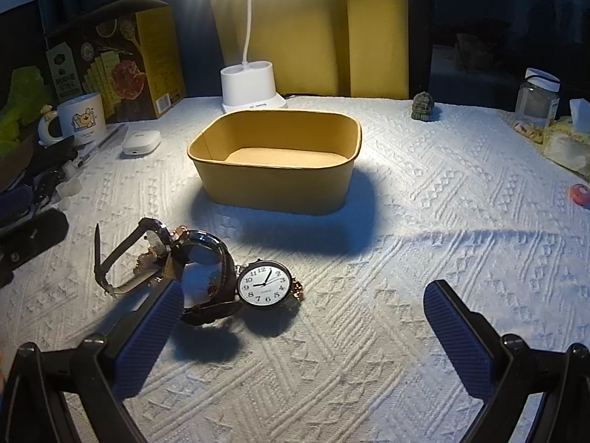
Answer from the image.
the depth move for the small greenish figurine to reach the white-faced watch, relative to the camera, is closer
For the small greenish figurine to get to the jar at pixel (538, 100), it must be dragged across the image to the right.
Sliding the white-faced watch over to the small greenish figurine would move it in the image in this vertical direction: up.
Taking the white-faced watch as reference, the small greenish figurine appears on the right side in the photo.
Vertical direction in the photo, the white-faced watch to the jar: up.
Camera depth of the white-faced watch relative to the jar: closer.
